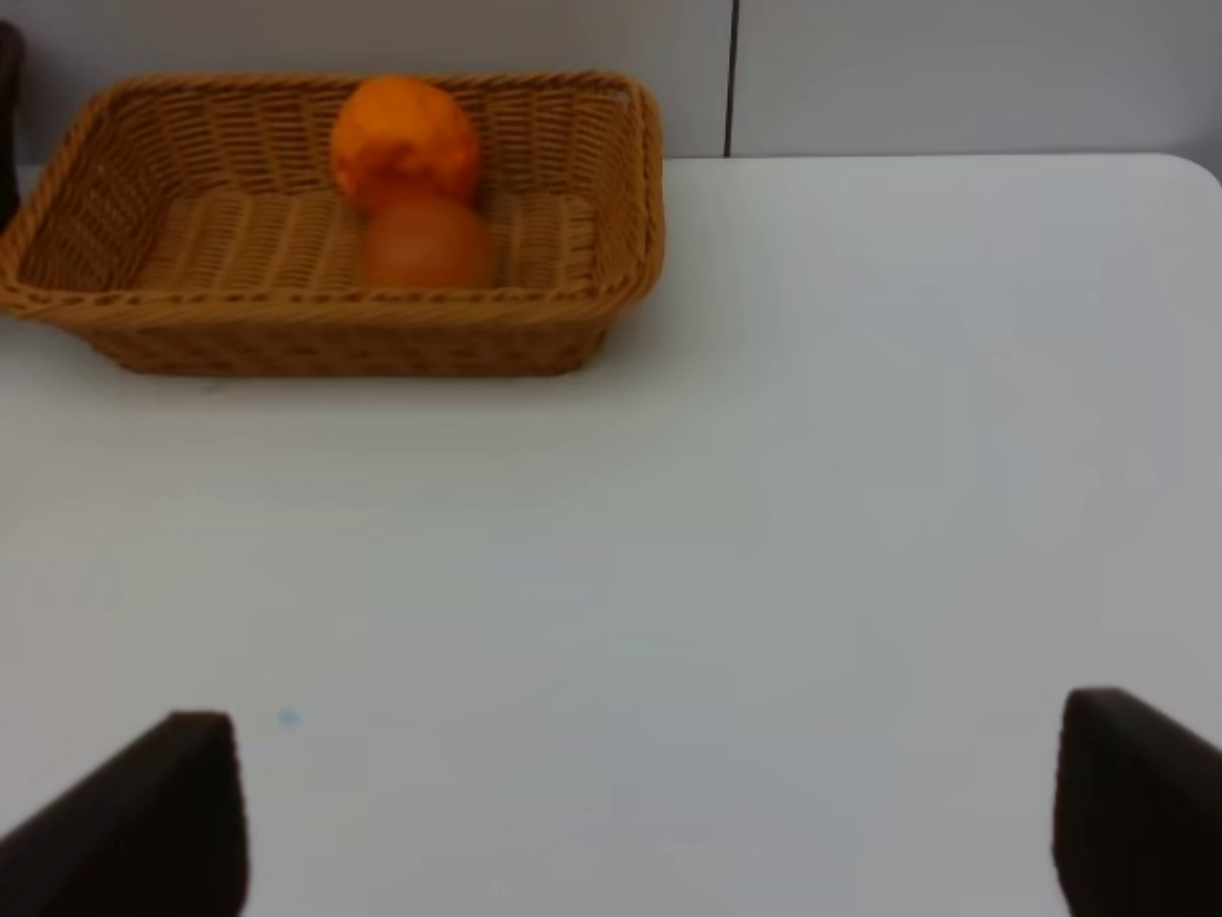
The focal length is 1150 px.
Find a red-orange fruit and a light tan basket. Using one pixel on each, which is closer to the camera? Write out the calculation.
Red-orange fruit: pixel (428, 243), depth ≈ 53.2 cm
Light tan basket: pixel (230, 239), depth ≈ 62.1 cm
Depths: 53.2 < 62.1
Closer: red-orange fruit
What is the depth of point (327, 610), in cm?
46.2
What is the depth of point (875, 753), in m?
0.414
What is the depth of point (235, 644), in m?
0.452
